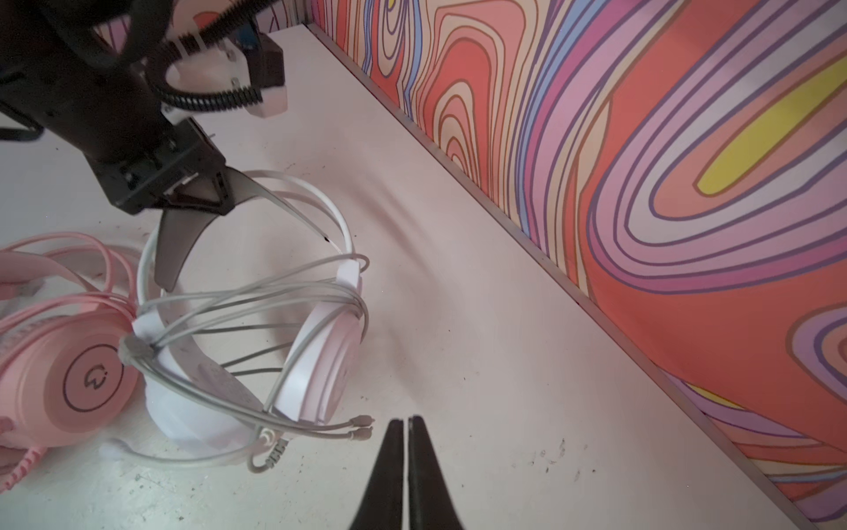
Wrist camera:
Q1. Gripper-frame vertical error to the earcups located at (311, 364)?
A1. 5.3 cm down

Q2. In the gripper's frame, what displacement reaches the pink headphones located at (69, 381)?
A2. 27.1 cm to the left, 10.0 cm down, 11.5 cm forward

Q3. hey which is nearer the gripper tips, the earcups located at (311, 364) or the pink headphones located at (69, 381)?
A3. the earcups

